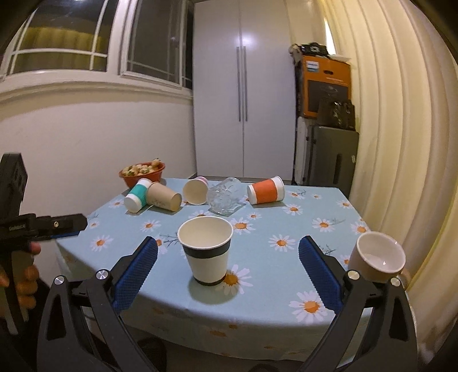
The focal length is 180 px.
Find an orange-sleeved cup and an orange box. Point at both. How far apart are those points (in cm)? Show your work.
Orange-sleeved cup: pixel (269, 190), depth: about 46.1 cm
Orange box: pixel (325, 76), depth: about 101.7 cm
Difference across the image: about 112.3 cm
Depth difference = 101.7 - 46.1 = 55.6 cm
Distance = sqrt(difference across the image^2 + depth difference^2) = sqrt(112.3^2 + 55.6^2) = 125.3 cm
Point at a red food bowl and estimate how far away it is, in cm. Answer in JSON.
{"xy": [155, 176], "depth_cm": 58.2}
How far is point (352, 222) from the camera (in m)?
0.367
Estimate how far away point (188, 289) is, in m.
0.234
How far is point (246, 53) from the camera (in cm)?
131.4
